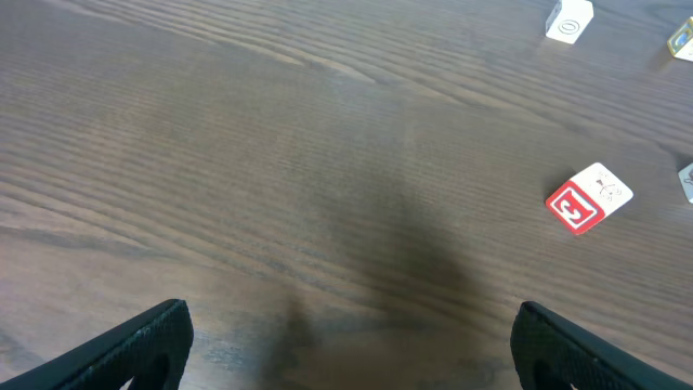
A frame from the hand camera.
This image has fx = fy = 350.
Need the farther of the surface at column 564, row 64 and the surface at column 420, row 249 from the camera.
Answer: Looks like the surface at column 564, row 64.
Between the surface at column 62, row 294 and the surface at column 232, row 147, which is nearer the lens?
Answer: That would be the surface at column 62, row 294.
What's the depth of the surface at column 30, row 37 in this frame? (Unit: m) Round it.
Answer: That's 0.27m.
